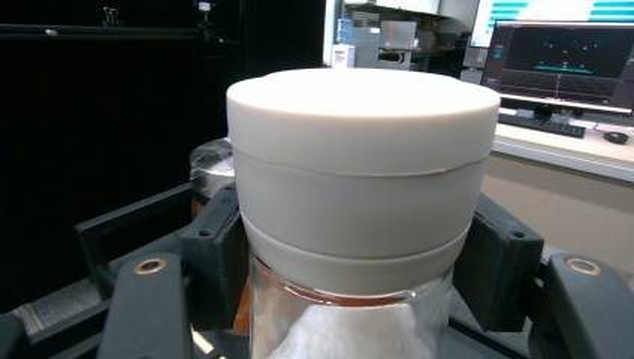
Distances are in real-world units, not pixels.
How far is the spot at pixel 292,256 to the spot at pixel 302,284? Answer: about 0.7 cm
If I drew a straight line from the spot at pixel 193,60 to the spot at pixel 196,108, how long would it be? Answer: about 19.9 cm
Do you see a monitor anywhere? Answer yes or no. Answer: yes
